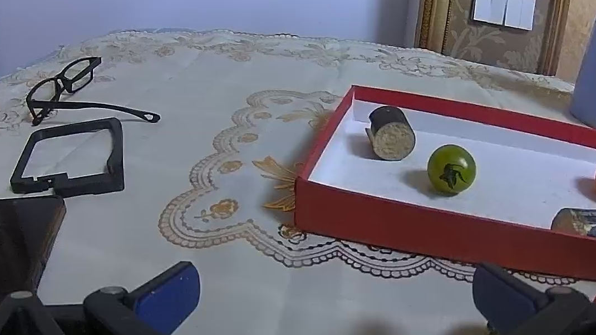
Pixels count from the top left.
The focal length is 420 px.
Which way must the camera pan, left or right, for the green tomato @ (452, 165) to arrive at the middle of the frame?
right

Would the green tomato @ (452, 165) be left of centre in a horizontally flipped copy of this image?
yes

